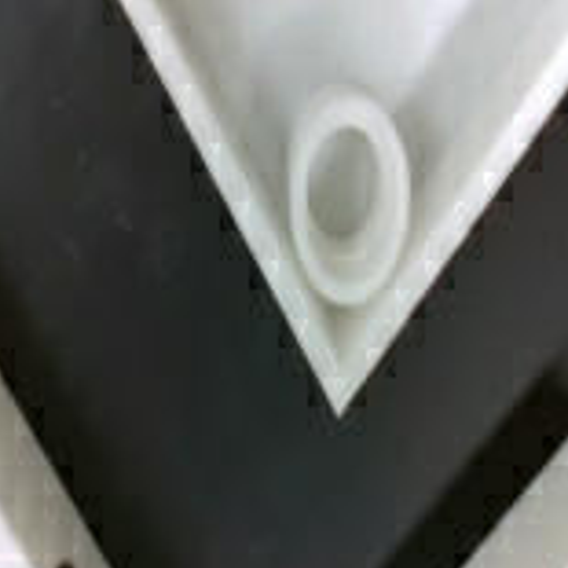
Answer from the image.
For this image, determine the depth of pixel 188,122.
15.1 centimeters
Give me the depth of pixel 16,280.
18.5 centimeters
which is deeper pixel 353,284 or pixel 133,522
pixel 133,522
